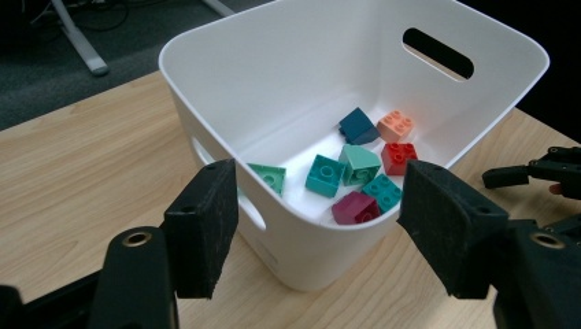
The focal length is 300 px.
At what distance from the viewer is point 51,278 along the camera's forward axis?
9.48 inches

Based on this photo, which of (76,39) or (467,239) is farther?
(76,39)

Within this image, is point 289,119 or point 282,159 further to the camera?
point 289,119

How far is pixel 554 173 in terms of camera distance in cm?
28.9

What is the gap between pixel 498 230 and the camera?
6.6 cm

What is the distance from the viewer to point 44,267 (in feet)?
0.804

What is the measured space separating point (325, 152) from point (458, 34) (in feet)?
0.562

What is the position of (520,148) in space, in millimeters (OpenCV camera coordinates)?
(290, -21, 374)

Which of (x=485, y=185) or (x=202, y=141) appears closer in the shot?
(x=202, y=141)

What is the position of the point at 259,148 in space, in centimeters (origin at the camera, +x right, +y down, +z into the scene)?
(-3.4, -1.8, 32.9)

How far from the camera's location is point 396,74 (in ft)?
1.144

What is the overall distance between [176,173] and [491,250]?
0.293 meters

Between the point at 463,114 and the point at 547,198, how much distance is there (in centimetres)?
14.3

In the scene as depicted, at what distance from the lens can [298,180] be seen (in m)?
0.313

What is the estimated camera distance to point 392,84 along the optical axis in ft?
1.178

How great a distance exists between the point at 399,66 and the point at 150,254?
345 mm

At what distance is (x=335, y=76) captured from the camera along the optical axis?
36.1 centimetres
